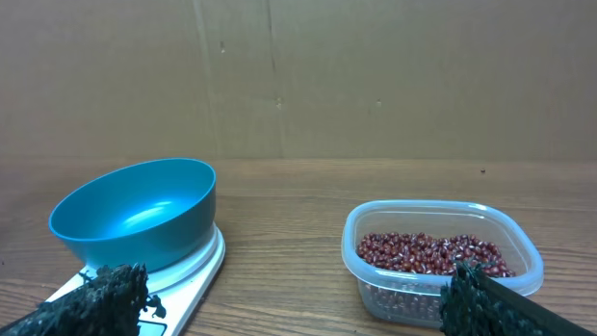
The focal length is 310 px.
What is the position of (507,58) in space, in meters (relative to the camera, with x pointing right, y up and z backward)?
(0.343, 0.180, -0.505)

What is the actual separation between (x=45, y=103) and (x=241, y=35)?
511 millimetres

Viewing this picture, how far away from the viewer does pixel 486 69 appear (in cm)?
51.8

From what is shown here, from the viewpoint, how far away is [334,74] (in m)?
0.570

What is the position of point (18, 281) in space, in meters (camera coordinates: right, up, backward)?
(-0.340, -0.138, -0.378)

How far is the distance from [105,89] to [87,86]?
0.045 metres

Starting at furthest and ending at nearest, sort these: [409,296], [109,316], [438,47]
[438,47] > [409,296] > [109,316]

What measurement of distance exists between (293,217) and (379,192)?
14.9 cm

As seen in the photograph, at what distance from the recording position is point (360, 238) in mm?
332

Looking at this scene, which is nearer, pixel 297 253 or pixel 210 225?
pixel 210 225

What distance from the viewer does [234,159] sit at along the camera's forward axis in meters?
0.676

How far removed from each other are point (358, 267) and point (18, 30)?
33.07 inches

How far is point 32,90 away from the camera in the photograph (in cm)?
71.0

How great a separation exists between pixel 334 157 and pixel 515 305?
0.570 m

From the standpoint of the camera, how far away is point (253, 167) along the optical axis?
0.631m

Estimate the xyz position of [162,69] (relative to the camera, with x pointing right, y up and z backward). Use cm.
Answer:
(-27.6, 20.0, -63.1)

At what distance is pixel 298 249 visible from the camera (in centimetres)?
39.1

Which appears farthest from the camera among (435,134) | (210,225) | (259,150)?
(259,150)

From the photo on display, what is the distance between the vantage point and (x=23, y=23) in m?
0.647

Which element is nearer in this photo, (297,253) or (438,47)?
(297,253)

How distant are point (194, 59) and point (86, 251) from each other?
43.8 cm

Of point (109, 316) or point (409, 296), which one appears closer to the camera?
point (109, 316)

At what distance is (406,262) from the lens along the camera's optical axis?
292 mm
